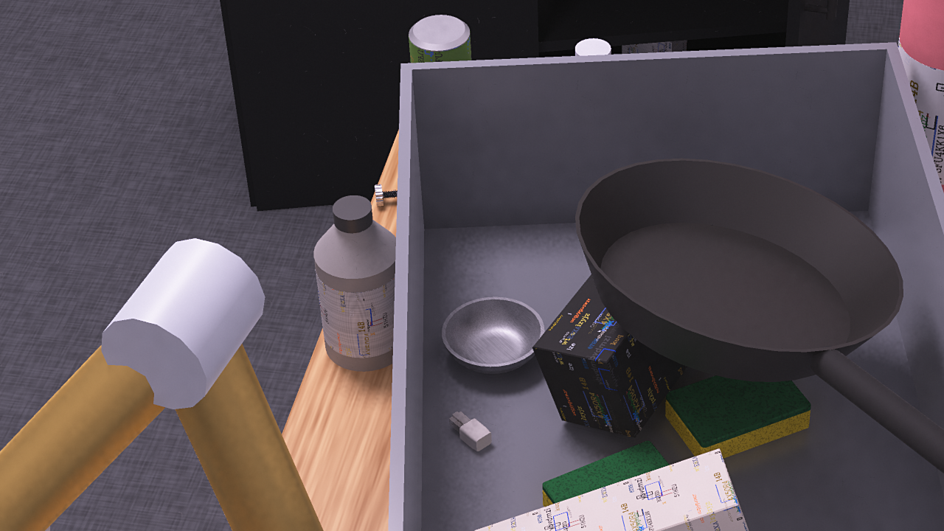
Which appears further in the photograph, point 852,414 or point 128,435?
point 852,414

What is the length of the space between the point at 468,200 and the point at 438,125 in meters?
0.084

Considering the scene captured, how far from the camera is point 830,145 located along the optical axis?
162.6 cm

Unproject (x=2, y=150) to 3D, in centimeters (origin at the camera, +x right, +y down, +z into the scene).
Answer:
(-69.2, -16.9, 287.4)

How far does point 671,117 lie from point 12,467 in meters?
0.689

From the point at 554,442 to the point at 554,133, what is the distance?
27.8 centimetres

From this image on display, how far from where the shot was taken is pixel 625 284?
140.5 centimetres

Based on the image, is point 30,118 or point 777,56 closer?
point 777,56

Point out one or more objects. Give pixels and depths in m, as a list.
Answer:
- bottle [357, 287]: 1.494 m
- sponge [735, 414]: 1.458 m

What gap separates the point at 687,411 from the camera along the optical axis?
1.463 m

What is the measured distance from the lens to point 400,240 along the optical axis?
140.8cm

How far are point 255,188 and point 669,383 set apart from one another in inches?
52.26

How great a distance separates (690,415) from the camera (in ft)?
4.787

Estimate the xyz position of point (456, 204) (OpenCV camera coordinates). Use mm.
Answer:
(-13, -52, 1662)

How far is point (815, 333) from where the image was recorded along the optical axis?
139.6cm

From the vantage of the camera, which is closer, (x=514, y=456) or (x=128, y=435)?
(x=128, y=435)

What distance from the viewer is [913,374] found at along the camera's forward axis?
1512mm

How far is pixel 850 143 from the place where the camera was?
1625 millimetres
